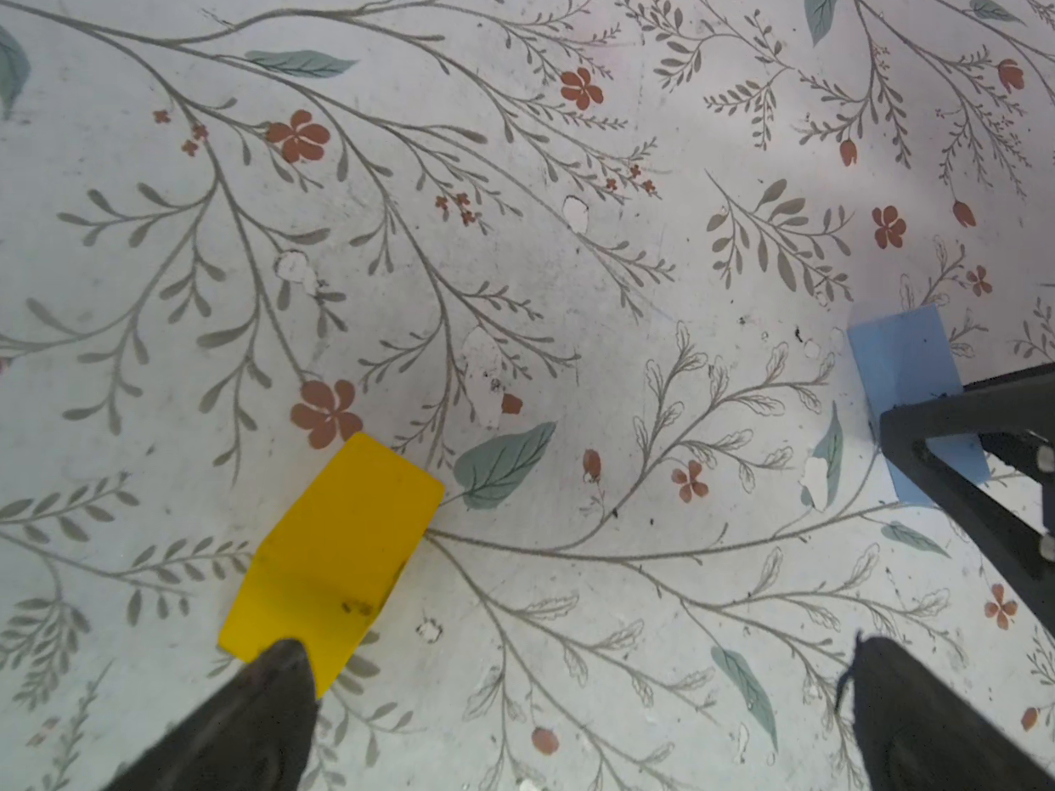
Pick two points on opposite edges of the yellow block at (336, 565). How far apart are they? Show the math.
True size ~ 2.9 cm
Edge pixels: (274, 530), (388, 595)
Size in pixels = sqrt((388 - 274)**2 + (595 - 530)**2) = 131 px
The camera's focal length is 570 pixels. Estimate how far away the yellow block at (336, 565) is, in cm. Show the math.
Depth = focal length * true size / size in pixels = 570 * 2.9 / 131 = 12.6 cm
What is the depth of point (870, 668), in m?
0.091
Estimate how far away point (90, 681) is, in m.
0.135
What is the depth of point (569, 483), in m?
0.173
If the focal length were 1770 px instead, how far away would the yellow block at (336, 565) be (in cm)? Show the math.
Depth = focal length * true size / size in pixels = 1770 * 2.9 / 131 = 39.2 cm
